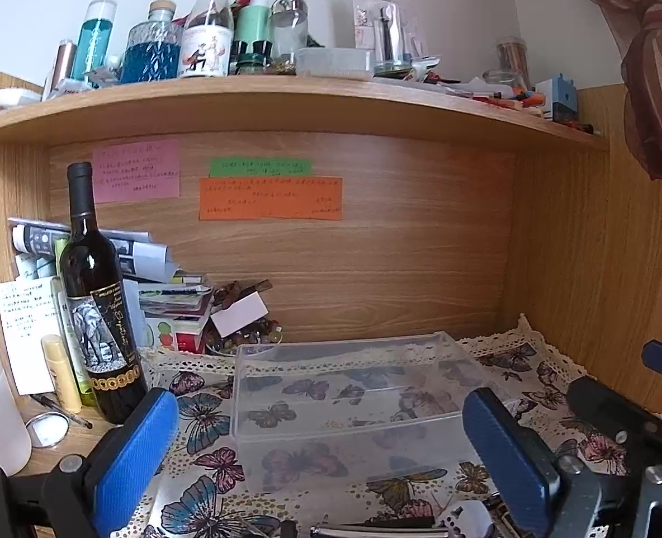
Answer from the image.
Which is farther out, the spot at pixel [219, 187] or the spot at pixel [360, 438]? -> The spot at pixel [219, 187]
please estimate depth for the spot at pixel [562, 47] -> Approx. 40.5 centimetres
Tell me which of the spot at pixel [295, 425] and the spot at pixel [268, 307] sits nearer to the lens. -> The spot at pixel [295, 425]
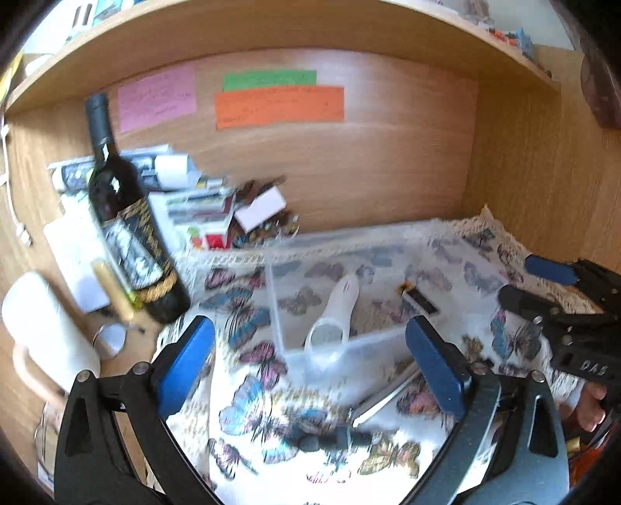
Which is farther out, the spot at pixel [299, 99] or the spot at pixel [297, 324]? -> The spot at pixel [299, 99]
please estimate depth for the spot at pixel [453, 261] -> Approx. 35.0 centimetres
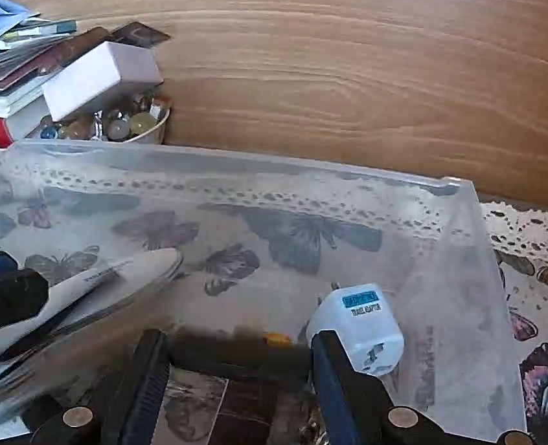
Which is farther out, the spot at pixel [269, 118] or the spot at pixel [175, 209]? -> The spot at pixel [269, 118]
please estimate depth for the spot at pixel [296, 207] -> Approx. 26.6 centimetres
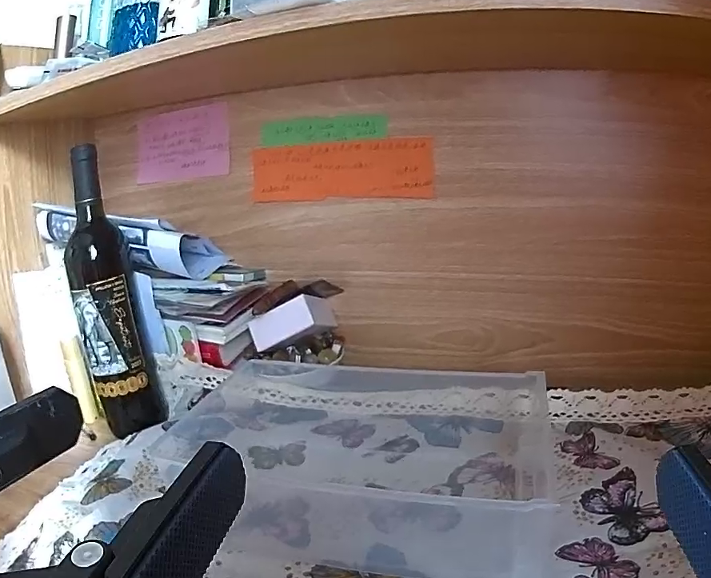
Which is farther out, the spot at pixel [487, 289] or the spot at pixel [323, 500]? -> The spot at pixel [487, 289]
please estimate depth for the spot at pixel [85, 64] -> Approx. 38.5 centimetres
